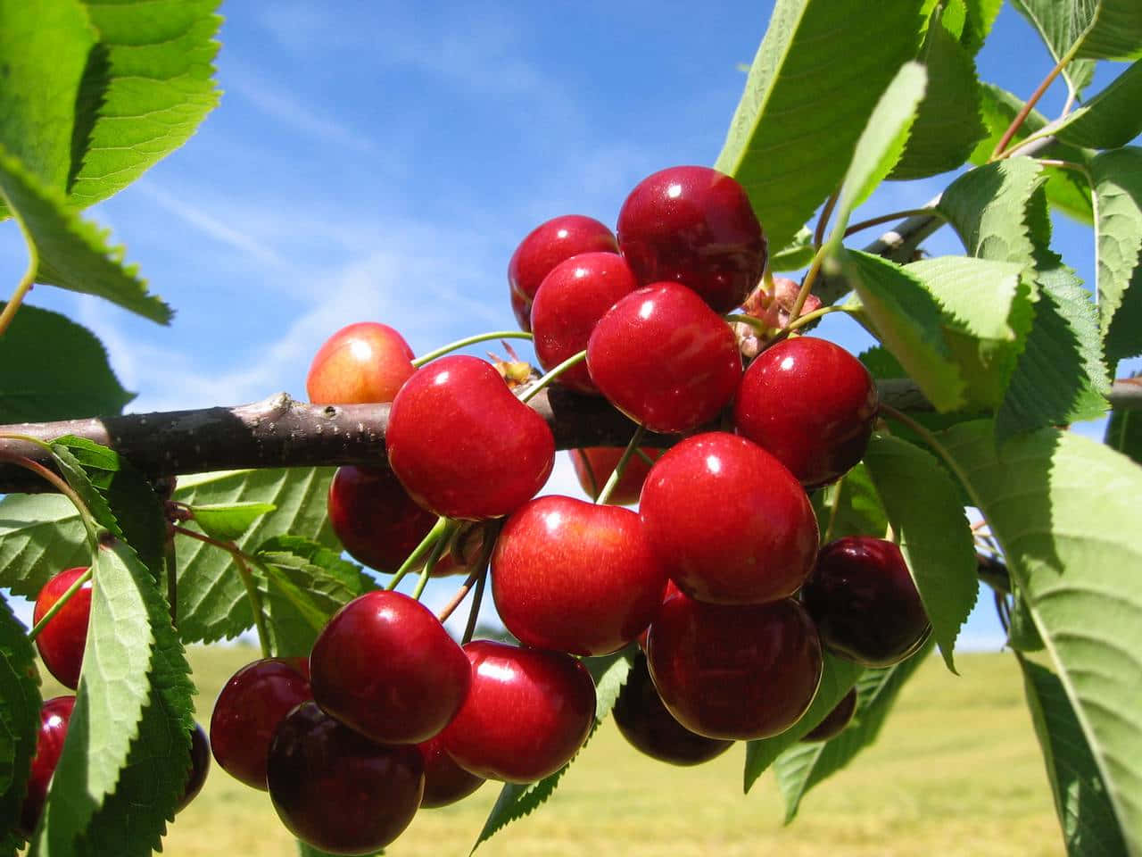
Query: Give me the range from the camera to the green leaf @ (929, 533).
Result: The depth is 8.3 inches.
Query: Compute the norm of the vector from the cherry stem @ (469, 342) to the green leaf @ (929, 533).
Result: That's roughly 3.7 inches.
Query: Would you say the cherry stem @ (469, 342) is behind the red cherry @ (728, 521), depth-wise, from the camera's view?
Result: yes
